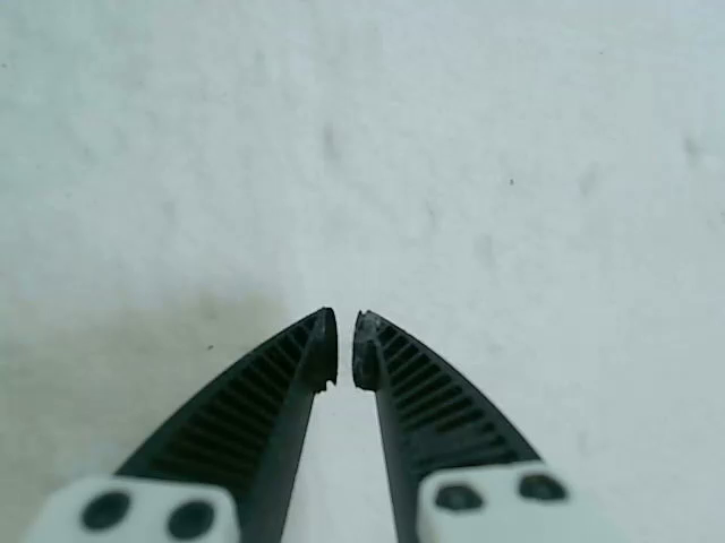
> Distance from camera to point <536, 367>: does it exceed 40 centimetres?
No
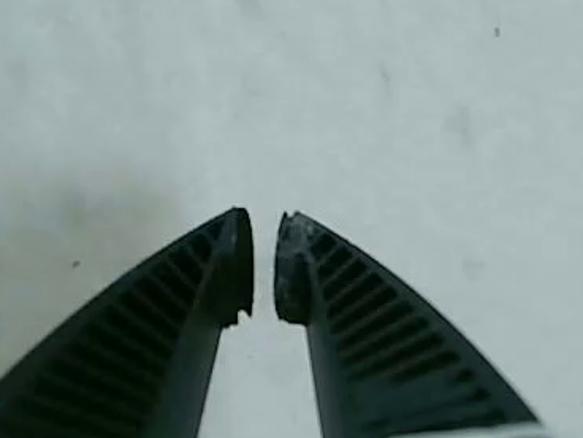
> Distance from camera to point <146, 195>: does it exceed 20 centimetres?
No
